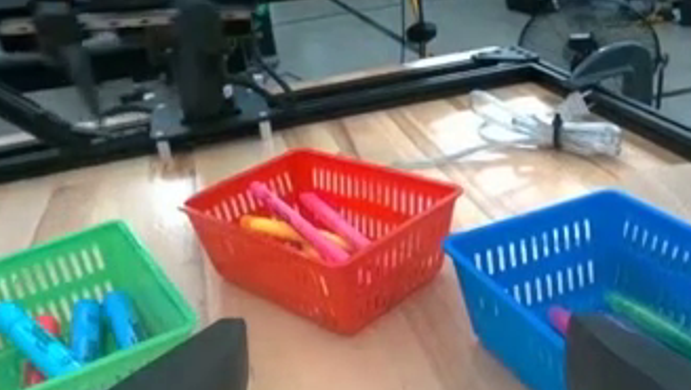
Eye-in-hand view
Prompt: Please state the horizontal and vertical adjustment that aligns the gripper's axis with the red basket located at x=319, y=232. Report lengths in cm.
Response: 2.8 cm to the left / 10.5 cm down

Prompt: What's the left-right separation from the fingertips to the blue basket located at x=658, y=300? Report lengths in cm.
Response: 15.6 cm to the right

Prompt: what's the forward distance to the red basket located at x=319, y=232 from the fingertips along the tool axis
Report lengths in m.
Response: 0.323 m

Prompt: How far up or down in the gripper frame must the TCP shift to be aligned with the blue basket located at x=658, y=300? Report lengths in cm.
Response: 10.8 cm down

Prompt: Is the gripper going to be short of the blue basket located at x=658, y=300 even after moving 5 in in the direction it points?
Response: Yes

